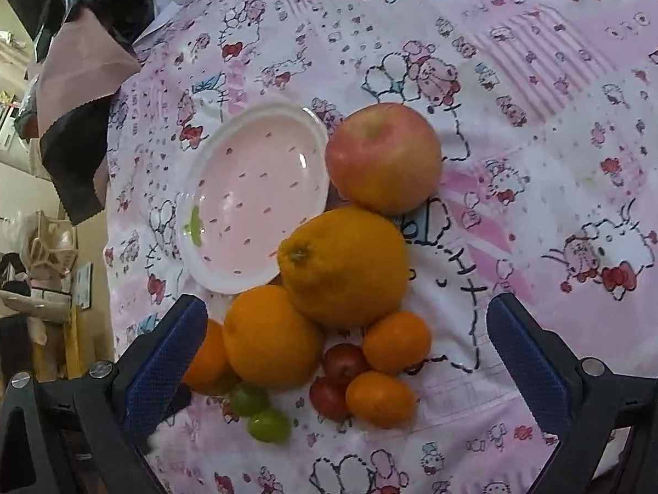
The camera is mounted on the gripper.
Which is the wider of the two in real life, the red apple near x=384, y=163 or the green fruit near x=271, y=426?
the red apple

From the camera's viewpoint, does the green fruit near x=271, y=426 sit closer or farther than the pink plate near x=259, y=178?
closer

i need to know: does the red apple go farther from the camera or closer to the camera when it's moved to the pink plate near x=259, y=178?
farther

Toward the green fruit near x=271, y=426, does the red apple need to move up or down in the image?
down

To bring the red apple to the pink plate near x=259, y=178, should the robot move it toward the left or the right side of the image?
left

